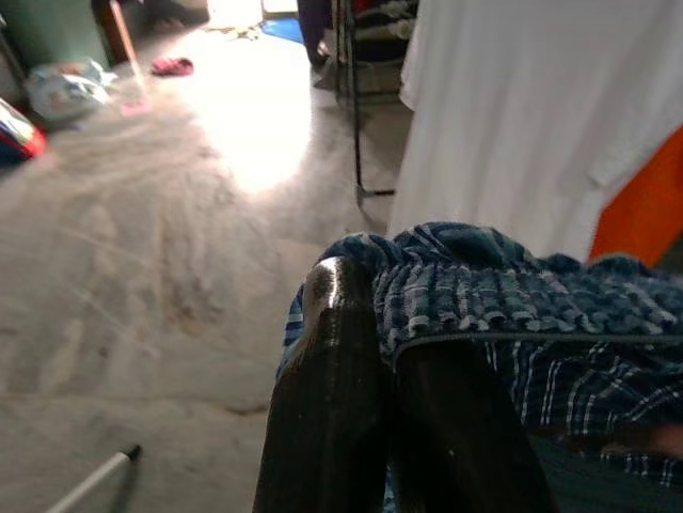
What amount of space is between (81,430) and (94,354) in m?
0.168

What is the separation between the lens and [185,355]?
94.0cm

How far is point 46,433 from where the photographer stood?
0.833m

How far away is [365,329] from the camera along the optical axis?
0.065 metres

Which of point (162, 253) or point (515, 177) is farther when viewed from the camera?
point (162, 253)

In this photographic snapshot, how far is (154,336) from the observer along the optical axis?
97.6cm

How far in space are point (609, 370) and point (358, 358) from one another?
83 millimetres

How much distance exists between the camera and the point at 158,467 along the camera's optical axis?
0.794 meters

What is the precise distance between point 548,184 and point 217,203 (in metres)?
0.948

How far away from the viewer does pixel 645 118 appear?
2.138 feet

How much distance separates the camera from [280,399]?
6.2 cm

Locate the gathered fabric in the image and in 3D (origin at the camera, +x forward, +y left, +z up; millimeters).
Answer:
[511,309], at (71, -28, -9)

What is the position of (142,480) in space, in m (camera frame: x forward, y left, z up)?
(0.780, 0.367, -0.405)

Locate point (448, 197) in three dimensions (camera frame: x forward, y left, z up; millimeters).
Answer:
(938, -226, 130)

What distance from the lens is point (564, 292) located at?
0.079 meters

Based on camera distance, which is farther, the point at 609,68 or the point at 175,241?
the point at 175,241

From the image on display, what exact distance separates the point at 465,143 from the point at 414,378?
34.29 inches

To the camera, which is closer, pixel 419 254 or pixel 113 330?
pixel 419 254
